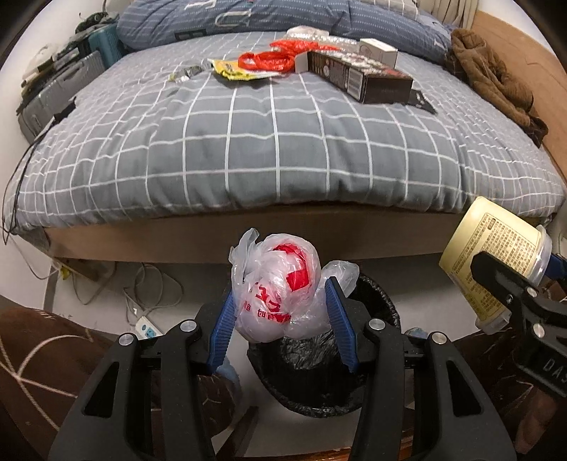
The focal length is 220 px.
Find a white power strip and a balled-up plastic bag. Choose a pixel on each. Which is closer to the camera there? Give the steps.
White power strip: pixel (146, 330), depth ≈ 54.2 cm
Balled-up plastic bag: pixel (278, 284), depth ≈ 9.4 cm
Compare the depths: 9.4 < 54.2
Closer: balled-up plastic bag
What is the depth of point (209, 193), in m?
0.21
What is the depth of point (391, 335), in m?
0.07
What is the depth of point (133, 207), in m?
0.22
